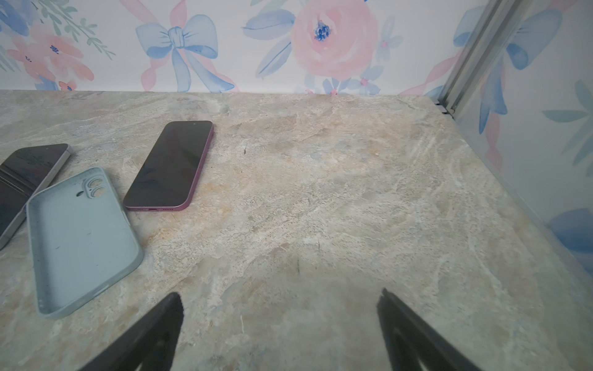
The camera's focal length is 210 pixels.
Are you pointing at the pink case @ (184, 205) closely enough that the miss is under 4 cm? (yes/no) No.
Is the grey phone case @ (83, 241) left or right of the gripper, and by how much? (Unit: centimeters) Just about 19.0 cm to the left.
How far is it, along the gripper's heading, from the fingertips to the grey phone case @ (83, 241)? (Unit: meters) About 0.098 m, forward only.
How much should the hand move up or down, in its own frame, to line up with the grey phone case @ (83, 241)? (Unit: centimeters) It's 4.9 cm down.
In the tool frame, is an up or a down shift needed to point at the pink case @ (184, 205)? It's down.
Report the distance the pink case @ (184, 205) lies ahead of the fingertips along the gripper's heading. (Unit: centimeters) About 13.0 cm along the axis.
